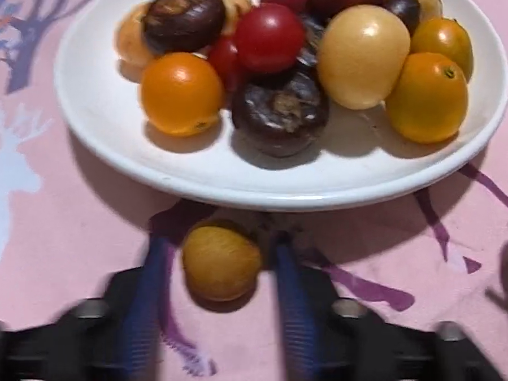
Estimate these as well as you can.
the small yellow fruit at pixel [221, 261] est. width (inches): 1.0
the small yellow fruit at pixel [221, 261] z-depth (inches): 4.2
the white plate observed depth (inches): 5.4
